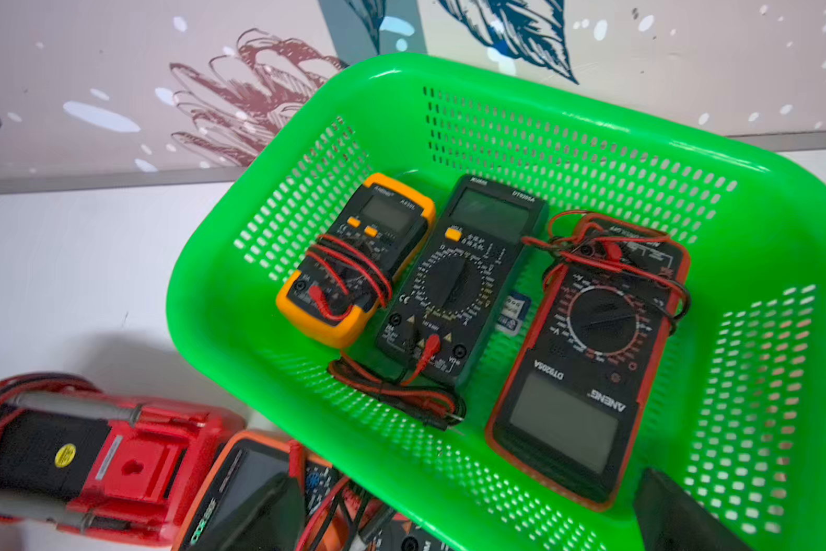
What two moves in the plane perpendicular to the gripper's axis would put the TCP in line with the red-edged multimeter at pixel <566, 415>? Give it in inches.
2.4in to the right; 3.1in down
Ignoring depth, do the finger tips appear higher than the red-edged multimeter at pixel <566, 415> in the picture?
no
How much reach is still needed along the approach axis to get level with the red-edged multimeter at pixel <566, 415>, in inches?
4.1in
